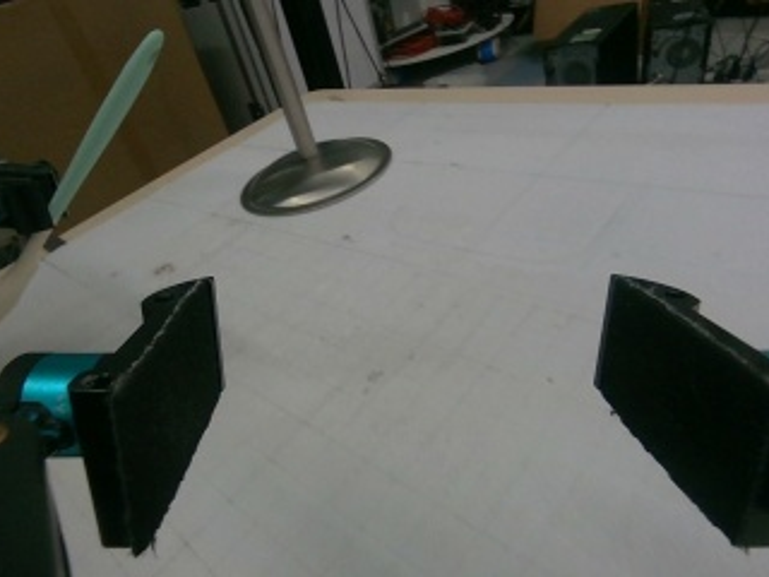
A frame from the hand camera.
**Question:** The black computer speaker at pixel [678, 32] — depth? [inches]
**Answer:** 57.6

